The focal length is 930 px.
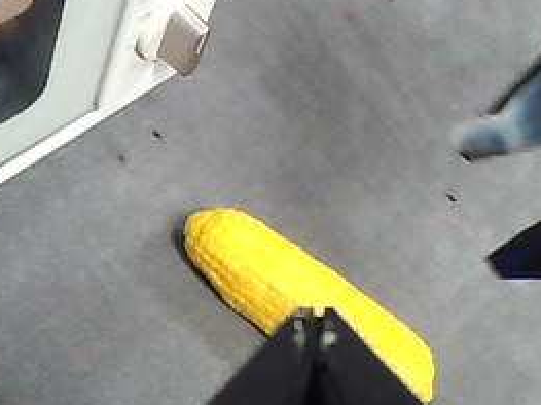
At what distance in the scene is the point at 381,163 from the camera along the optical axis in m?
0.517

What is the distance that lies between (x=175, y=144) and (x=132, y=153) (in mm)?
23

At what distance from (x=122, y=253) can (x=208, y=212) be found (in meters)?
0.044

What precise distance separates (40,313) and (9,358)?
0.024m

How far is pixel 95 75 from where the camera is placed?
40.2 centimetres

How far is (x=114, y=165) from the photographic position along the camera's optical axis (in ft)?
1.520

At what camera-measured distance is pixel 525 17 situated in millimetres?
625

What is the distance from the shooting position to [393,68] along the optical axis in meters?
0.559

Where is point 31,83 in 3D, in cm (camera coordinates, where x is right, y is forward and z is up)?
(-9.2, 36.4, 4.6)

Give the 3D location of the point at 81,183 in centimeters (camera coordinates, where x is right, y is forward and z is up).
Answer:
(-9.0, 45.2, 0.9)

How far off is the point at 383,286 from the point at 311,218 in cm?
5.1

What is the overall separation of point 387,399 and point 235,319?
0.342 metres

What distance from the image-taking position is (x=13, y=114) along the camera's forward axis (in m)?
0.372

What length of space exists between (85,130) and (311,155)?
0.128 m

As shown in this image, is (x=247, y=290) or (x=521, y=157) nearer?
(x=247, y=290)

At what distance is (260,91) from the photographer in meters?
0.517

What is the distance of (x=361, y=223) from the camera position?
1.612 ft

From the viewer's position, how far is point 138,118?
482 mm

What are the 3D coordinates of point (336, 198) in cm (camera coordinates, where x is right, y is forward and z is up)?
(3.5, 49.5, 0.2)
